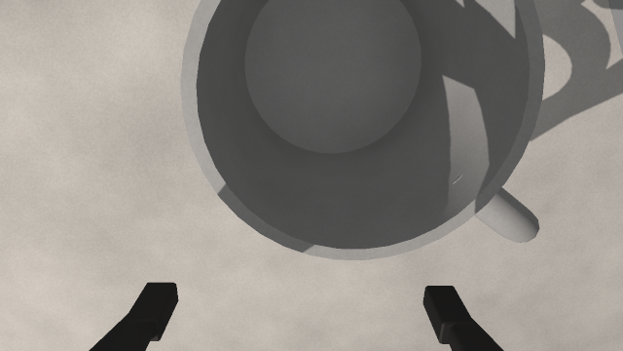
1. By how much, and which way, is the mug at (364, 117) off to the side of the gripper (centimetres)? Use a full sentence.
I need to move sideways to line up with the mug at (364, 117), and the move is 2.4 centimetres to the right.
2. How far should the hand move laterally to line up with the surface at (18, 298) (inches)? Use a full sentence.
Taken left-right from the claw, the surface at (18, 298) is located 5.3 inches to the left.
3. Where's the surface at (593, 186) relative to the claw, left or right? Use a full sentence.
To grasp the surface at (593, 186), the jaws have to slide right.
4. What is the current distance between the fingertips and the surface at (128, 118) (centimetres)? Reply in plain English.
Straight-line range from the fingertips to the surface at (128, 118): 9.7 centimetres.
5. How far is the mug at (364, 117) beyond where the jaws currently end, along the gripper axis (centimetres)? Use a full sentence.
The fingertips would come level with the mug at (364, 117) after a forward move of 5.3 centimetres.
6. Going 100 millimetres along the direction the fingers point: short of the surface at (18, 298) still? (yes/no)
No
